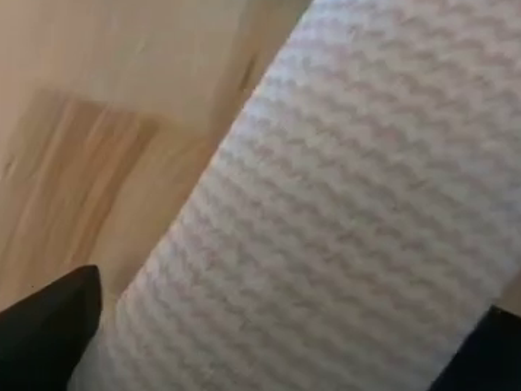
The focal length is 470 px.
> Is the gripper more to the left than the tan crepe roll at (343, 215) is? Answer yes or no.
yes
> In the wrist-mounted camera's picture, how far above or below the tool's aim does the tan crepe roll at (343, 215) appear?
up 31 mm
